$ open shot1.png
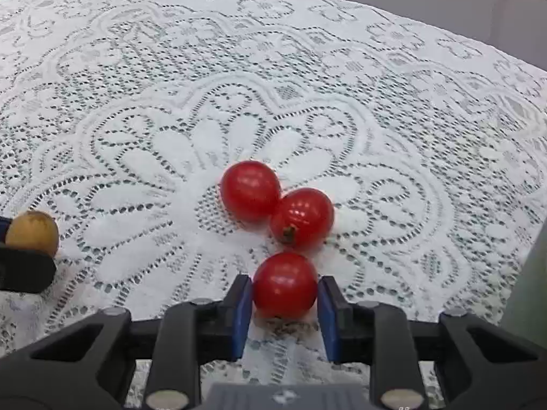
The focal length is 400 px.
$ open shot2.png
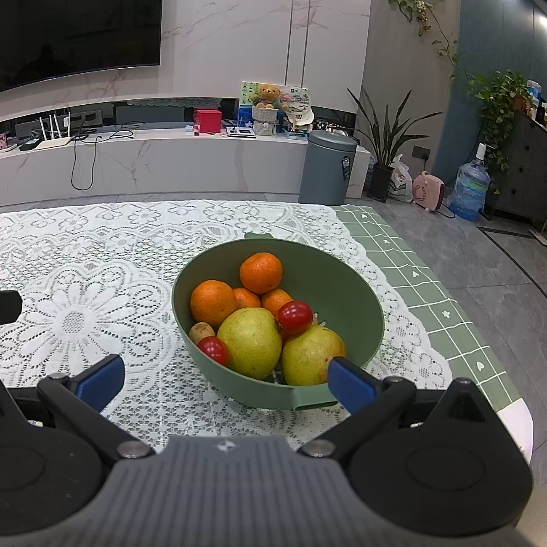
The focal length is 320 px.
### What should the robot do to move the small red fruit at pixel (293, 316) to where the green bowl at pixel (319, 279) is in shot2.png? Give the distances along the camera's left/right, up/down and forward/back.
Right 0.046 m, up 0.034 m, forward 0.072 m.

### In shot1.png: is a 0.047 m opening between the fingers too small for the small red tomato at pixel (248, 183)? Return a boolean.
False

